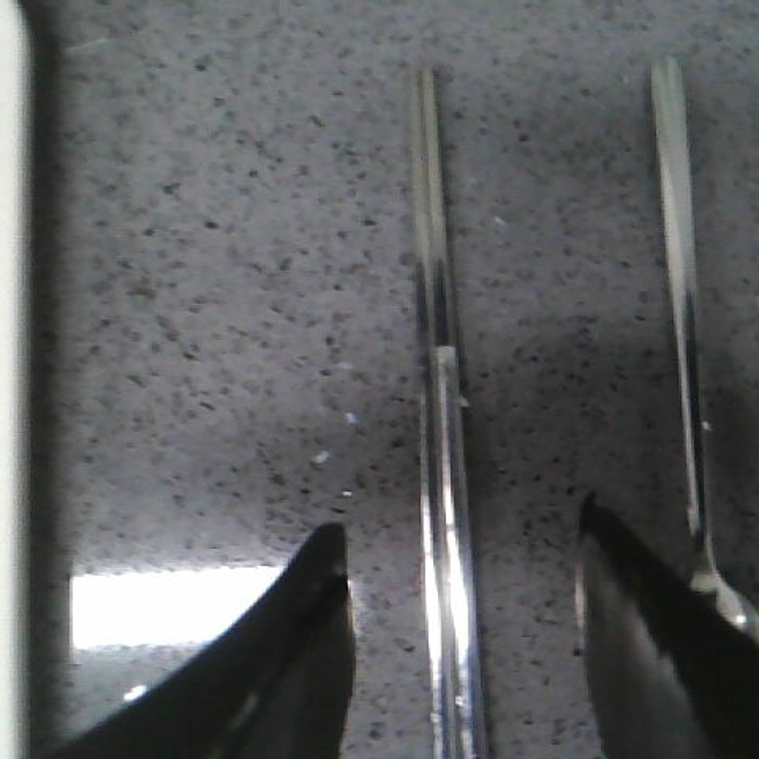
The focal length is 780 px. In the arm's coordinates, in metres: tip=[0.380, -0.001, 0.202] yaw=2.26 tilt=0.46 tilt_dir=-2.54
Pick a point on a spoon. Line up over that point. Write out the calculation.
Spoon: at (668, 114)
Spot straight below the gripper: (454, 516)
Offset right in the picture ≈ 0.059 m
Offset up in the picture ≈ 0.105 m
Picture right, in the arm's axes = (cos(yaw), sin(yaw)) = (cos(2.26), sin(2.26)) = (-0.636, 0.772)
Picture up, in the arm's axes = (-sin(yaw), cos(yaw)) = (-0.772, -0.636)
Move = offset right × picture right + offset up × picture up = 0.059 × (-0.636, 0.772) + 0.105 × (-0.772, -0.636) = (-0.119, -0.021) m
New position = tip + move = (0.380, -0.001) + (-0.119, -0.021) = (0.261, -0.022) m
Length of the move = √((-0.119)² + (-0.021)²) = 0.121 m
Lined up before the move (within 0.02 m)? 0.121 ≥ 0.02, so no
